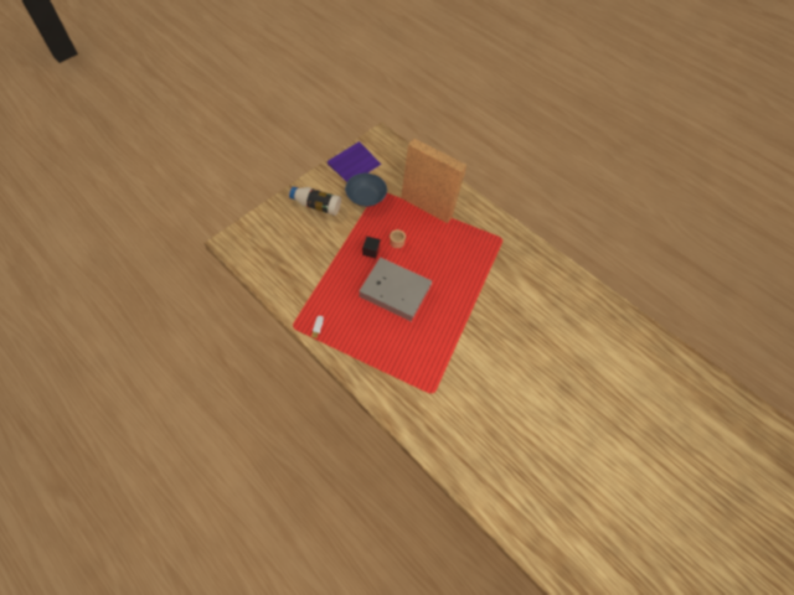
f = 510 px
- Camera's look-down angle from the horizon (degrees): 60
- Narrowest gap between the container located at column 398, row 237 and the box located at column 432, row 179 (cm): 10
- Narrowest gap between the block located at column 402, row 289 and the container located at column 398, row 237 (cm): 5
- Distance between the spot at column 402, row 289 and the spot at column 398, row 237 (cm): 15
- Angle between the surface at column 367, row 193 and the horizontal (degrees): 2
